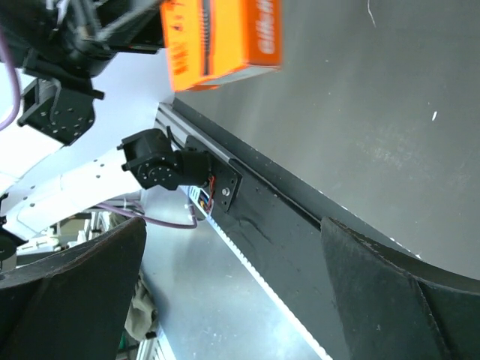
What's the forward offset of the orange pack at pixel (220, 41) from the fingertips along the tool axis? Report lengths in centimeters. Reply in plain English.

Only counting the approach direction, the orange pack at pixel (220, 41) is forward of the fingertip plane by 7.4 cm.

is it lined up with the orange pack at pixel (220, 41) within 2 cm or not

No.

